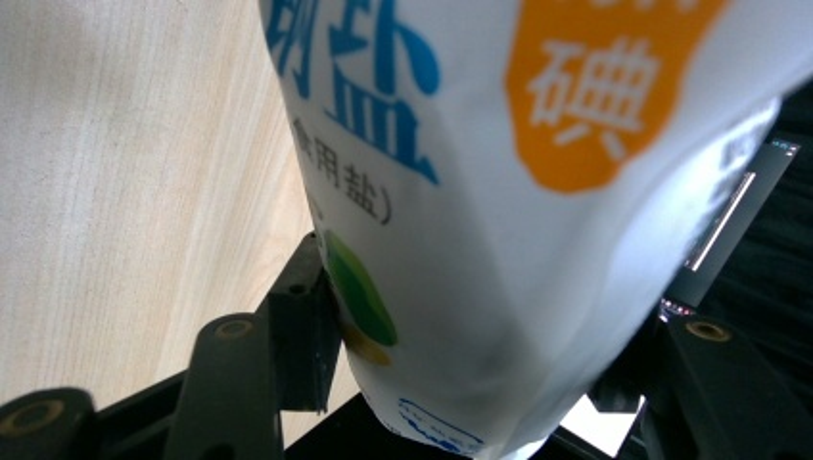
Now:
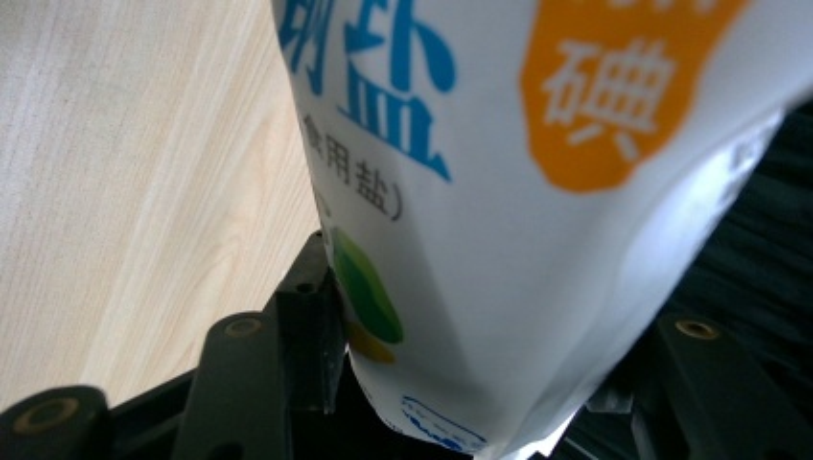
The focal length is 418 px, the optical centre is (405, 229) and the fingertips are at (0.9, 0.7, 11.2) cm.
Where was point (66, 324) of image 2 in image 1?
[132, 353]
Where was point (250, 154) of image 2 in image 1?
[285, 176]
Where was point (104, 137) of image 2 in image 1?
[151, 173]
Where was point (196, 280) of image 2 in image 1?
[246, 302]
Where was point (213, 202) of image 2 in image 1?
[256, 225]
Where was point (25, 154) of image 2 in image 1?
[85, 197]
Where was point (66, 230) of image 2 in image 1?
[125, 265]
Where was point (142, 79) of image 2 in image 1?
[181, 116]
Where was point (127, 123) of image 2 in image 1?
[171, 159]
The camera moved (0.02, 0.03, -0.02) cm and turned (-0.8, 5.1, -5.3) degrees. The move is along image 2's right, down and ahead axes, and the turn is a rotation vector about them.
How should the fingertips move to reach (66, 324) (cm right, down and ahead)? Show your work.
Match in image 1: (132, 353)
Lens distortion: small
With the camera's turn undone = (132, 353) rotated by (0.8, -5.1, 5.3) degrees = (66, 326)
Parallax in y = 326 − 324 = 2 px, too small to triangulate
Depth ≈ 18.6 cm
Right of the camera ≈ -15.3 cm
Down from the camera ≈ 4.3 cm
Offset = (right, down, depth) − fingertips = (-15.3, 4.3, 18.6) − (0.9, 0.7, 11.2) = (-16.2, 3.6, 7.4) cm
Between the fingers? no
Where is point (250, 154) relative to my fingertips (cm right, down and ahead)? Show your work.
Match in image 1: (285, 176)
Lens distortion: small
With the camera's turn undone = (285, 176) rotated by (0.8, -5.1, 5.3) degrees = (249, 155)
Parallax in x = 249 − 250 = -1 px, too small to triangulate
Depth ≈ 22.8 cm
Right of the camera = (x − centre x) × depth ÷ focal length = (250 − 405) × 22.8 ÷ 418 = -8.5 cm
Down from the camera = (y − centre y) × depth ÷ focal length = (154 − 229) × 22.8 ÷ 418 = -4.1 cm
Offset = (right, down, depth) − fingertips = (-8.5, -4.1, 22.8) − (0.9, 0.7, 11.2) = (-9.4, -4.8, 11.6) cm
Between the fingers? no
